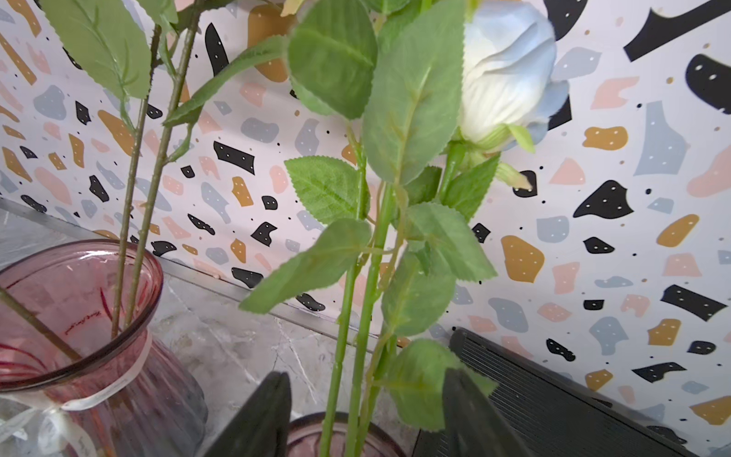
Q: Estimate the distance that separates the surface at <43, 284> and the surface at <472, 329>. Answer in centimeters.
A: 42.1cm
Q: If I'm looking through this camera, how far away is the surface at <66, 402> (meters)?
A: 0.198m
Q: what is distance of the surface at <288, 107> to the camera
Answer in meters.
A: 0.310m
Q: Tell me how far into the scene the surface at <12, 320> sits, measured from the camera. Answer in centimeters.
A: 19.4cm
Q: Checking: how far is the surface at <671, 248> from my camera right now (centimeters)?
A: 28.5cm
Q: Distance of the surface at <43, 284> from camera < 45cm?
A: yep
